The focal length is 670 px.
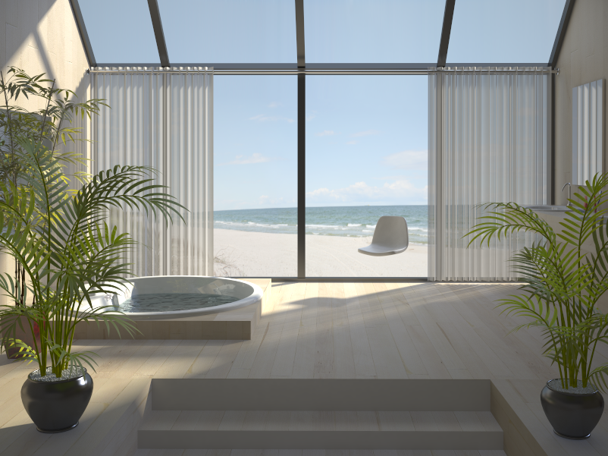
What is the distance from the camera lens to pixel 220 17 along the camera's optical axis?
53.1 feet

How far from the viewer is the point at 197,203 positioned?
6.59 meters

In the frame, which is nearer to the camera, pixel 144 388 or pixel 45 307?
pixel 45 307

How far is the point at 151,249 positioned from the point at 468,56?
11.8 metres

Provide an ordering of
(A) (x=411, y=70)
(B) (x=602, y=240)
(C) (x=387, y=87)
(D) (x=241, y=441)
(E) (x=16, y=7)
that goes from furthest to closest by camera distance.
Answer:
(C) (x=387, y=87) > (A) (x=411, y=70) > (E) (x=16, y=7) > (D) (x=241, y=441) > (B) (x=602, y=240)

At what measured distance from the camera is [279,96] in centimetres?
1662

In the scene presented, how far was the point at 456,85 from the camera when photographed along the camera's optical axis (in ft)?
20.8

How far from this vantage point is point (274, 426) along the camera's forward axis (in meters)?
3.52

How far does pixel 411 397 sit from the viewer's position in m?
3.71

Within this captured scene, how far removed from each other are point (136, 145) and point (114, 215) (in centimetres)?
71

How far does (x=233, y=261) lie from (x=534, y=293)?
47.4 ft

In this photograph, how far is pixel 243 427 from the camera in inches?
138

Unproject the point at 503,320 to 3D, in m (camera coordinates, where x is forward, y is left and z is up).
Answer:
(5.04, -1.49, -0.69)

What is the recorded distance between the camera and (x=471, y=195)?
21.3 feet

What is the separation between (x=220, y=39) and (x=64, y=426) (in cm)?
1435

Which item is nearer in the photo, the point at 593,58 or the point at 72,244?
the point at 72,244

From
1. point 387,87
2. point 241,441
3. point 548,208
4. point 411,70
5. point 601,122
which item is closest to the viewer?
point 241,441

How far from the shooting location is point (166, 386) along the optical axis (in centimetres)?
375

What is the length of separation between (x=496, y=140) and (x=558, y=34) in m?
1.15

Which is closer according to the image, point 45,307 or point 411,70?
point 45,307

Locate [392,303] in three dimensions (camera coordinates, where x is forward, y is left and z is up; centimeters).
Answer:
(568, -74, -62)

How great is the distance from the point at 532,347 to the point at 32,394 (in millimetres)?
2939

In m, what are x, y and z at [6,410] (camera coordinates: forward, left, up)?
(3.29, 1.40, -0.85)
